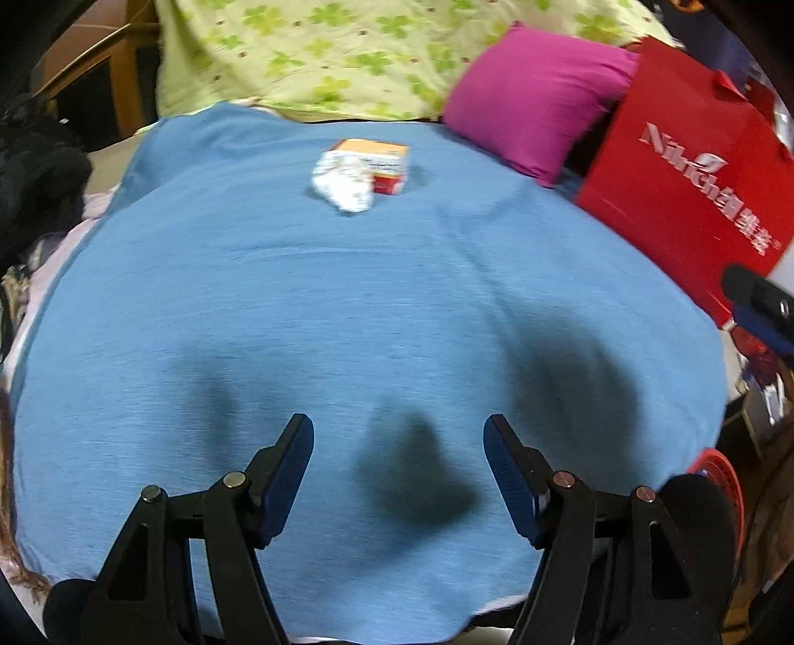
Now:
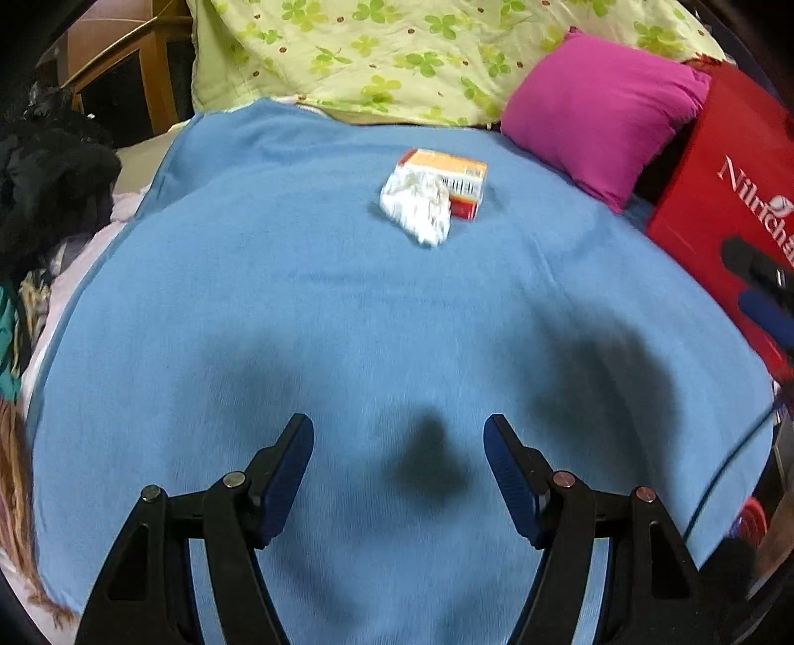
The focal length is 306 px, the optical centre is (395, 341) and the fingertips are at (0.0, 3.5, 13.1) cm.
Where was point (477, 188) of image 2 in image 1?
[397, 166]
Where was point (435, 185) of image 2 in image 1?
[359, 165]
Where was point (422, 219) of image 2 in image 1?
[346, 193]
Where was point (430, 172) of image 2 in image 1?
[353, 155]
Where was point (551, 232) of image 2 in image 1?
[466, 200]
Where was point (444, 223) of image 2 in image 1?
[366, 196]
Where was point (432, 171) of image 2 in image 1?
[356, 154]
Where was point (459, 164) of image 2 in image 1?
[384, 148]
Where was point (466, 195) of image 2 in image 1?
[388, 172]
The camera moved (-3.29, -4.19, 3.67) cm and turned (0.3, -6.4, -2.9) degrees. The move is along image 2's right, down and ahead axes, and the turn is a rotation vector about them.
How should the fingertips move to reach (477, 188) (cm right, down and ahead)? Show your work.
In image 1: (397, 166)
Lens distortion: too large to triangulate
Estimated depth ~ 24.0 cm
Right of the camera ~ 7.2 cm
Down from the camera ~ -13.6 cm
From the fingertips = (right, down, depth) - fingertips = (7.2, -13.6, 24.0) - (0.0, 3.5, 13.1) = (7.2, -17.1, 10.9) cm
Would the fingertips close on that exact spot? no
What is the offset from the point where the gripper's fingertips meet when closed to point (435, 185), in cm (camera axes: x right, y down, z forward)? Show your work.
In image 1: (359, 165)
Lens distortion: too large to triangulate
Estimated depth ~ 23.4 cm
Right of the camera ~ 3.4 cm
Down from the camera ~ -13.3 cm
From the fingertips = (right, down, depth) - fingertips = (3.4, -13.3, 23.4) - (0.0, 3.5, 13.1) = (3.4, -16.8, 10.3) cm
Would the fingertips close on that exact spot? no
